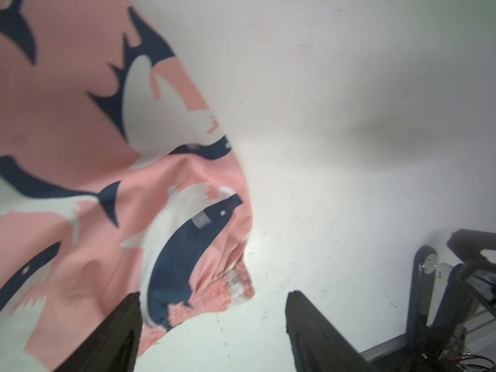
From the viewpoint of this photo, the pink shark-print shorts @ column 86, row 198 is 6.7 inches away.
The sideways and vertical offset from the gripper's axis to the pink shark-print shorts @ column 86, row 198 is 4.2 inches to the left and 0.1 inches up.
